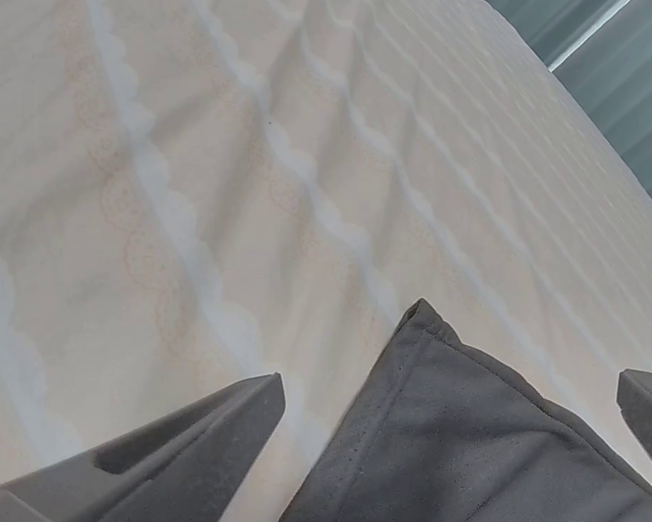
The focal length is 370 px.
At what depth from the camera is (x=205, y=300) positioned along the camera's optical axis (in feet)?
0.50

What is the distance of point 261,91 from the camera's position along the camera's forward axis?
218 mm

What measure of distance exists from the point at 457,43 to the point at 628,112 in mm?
1048

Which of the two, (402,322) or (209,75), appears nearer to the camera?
(402,322)

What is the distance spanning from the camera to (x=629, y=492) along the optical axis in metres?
0.18

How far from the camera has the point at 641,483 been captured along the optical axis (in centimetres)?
19.0

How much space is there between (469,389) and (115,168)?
7.58 inches

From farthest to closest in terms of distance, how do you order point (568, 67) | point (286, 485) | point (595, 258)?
point (568, 67)
point (595, 258)
point (286, 485)

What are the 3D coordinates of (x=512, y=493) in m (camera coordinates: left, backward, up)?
(-0.082, -0.153, -0.119)

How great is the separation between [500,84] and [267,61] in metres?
0.44

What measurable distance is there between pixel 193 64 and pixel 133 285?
5.48 inches

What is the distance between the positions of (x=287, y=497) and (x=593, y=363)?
0.853 ft

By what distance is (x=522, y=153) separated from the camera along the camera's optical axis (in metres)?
0.39

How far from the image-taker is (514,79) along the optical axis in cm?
56.7

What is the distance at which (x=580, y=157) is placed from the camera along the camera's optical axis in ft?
1.78

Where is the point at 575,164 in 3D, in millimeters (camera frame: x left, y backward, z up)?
(-406, -497, 154)

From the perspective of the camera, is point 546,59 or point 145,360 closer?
point 145,360

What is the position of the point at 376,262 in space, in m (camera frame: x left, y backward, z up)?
(-0.027, -0.200, -0.001)

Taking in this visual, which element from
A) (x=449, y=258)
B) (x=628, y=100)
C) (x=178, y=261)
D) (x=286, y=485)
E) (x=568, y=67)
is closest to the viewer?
(x=286, y=485)

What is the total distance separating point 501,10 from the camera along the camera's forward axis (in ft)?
3.75

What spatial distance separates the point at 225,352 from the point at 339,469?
6.1 cm

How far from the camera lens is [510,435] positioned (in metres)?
0.17

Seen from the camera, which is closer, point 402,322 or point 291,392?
point 291,392
